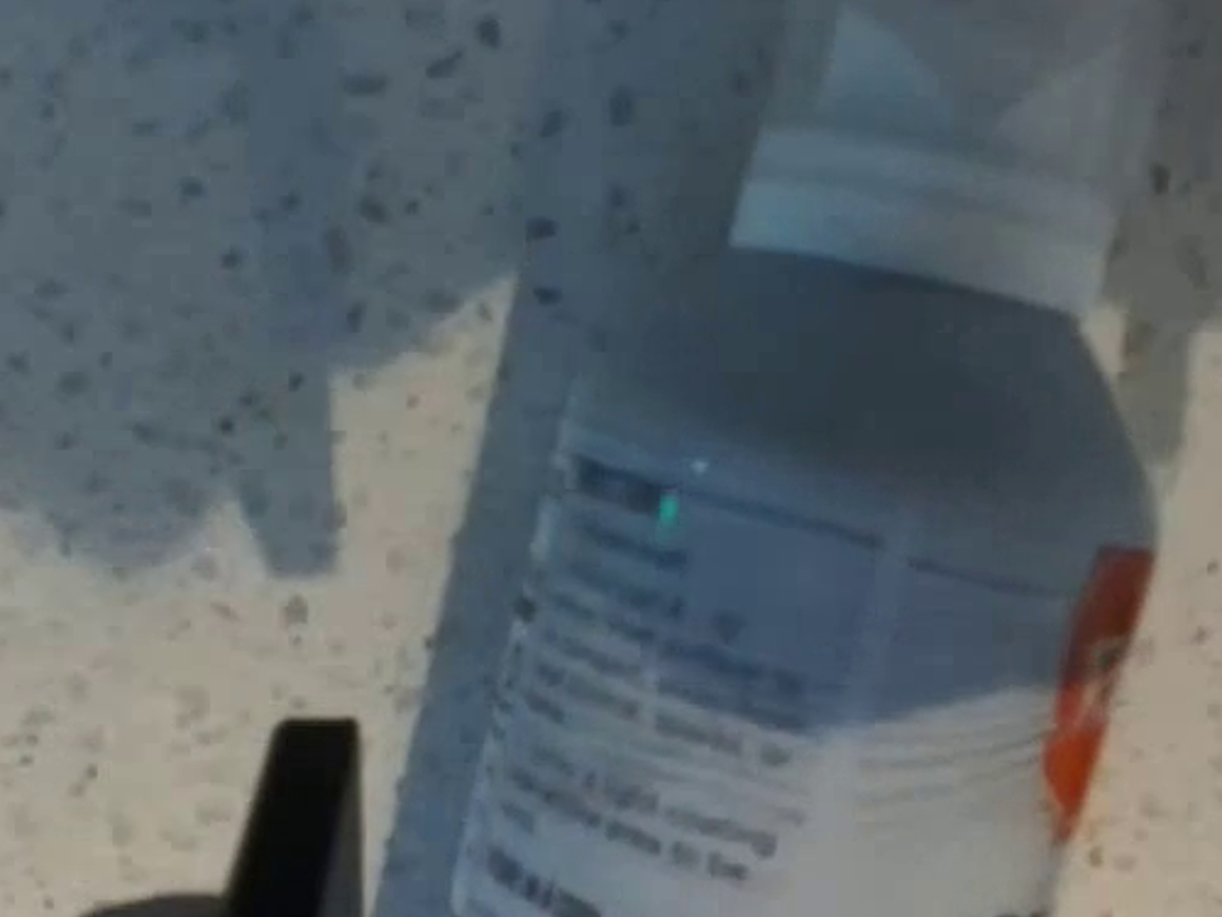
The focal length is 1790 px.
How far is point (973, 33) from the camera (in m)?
0.165
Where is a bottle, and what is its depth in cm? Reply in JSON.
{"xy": [846, 517], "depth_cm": 14.5}
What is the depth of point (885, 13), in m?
0.165
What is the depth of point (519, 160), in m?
0.191
